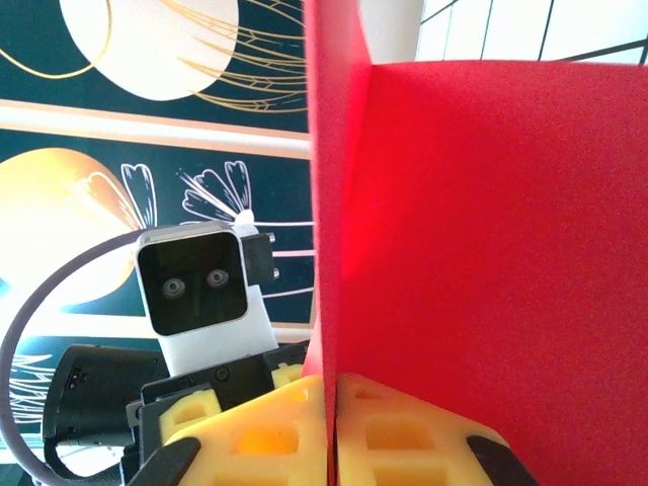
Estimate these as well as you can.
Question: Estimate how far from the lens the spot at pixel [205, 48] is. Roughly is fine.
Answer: The spot at pixel [205, 48] sits about 0.61 m away.

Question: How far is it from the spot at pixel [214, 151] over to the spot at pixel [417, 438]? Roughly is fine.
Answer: roughly 0.65 m

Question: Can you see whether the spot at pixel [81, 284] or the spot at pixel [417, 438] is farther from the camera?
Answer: I think the spot at pixel [81, 284].

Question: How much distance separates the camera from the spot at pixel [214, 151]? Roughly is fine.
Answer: Estimated at 0.66 m.

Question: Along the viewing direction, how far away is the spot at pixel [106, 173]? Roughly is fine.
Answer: It's 0.64 m away.

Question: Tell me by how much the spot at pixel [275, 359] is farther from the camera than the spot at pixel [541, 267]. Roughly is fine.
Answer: 0.04 m more distance.

